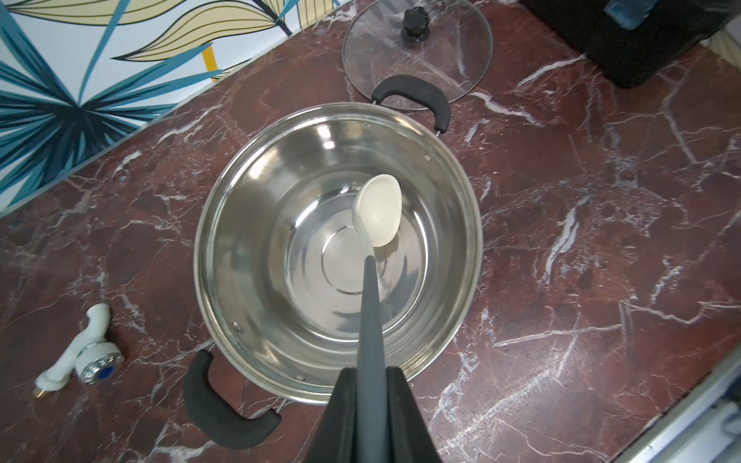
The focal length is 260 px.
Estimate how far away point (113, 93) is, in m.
0.414
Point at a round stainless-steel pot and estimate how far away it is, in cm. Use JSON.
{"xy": [241, 248], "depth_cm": 27.7}
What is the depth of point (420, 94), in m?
0.261
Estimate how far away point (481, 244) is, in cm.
21.7
